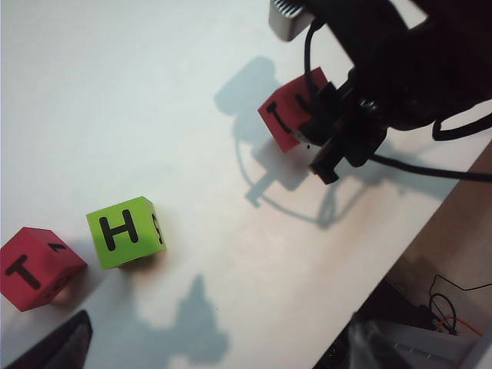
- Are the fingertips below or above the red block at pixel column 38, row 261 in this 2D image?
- Below.
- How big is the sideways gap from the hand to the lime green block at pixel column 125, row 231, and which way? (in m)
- Left by 0.10 metres.
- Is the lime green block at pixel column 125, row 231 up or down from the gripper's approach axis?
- Down.
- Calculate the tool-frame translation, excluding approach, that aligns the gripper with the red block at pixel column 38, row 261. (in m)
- Left by 0.17 metres, down by 0.12 metres.
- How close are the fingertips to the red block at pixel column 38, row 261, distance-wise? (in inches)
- 10 inches.
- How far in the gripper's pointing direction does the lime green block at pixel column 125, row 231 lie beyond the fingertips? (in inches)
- 7 inches.
